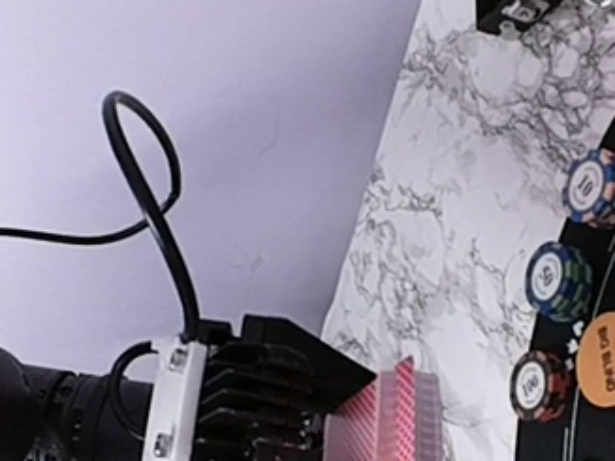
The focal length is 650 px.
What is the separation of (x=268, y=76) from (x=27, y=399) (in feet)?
1.738

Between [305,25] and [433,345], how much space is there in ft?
1.225

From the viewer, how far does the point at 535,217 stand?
39.7 cm

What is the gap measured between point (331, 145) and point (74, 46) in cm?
30.5

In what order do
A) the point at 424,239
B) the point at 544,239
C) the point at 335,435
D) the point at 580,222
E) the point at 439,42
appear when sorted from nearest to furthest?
the point at 335,435
the point at 580,222
the point at 544,239
the point at 424,239
the point at 439,42

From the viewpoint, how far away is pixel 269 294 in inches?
31.05

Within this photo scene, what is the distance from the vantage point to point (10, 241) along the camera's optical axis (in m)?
0.705

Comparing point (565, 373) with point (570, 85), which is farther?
point (570, 85)

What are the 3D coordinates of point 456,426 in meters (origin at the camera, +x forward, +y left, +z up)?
(0.433, -0.104, -0.137)

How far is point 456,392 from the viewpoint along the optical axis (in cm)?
44.3

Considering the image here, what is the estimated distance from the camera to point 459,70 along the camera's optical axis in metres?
0.540

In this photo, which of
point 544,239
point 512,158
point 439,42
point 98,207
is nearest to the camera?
point 544,239

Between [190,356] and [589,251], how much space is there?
24.8 centimetres

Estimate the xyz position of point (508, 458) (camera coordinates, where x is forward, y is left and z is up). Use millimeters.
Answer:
(368, -123, -139)

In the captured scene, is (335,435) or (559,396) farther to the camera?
(559,396)

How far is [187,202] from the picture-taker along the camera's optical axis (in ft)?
2.388

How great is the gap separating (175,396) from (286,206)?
57.5 centimetres

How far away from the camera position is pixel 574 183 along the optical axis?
331 millimetres

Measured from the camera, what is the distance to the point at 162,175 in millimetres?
710

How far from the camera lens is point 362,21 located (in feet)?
2.233

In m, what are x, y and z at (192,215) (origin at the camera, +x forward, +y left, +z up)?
(0.734, 0.131, 0.018)

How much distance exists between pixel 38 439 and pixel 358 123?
55.9cm
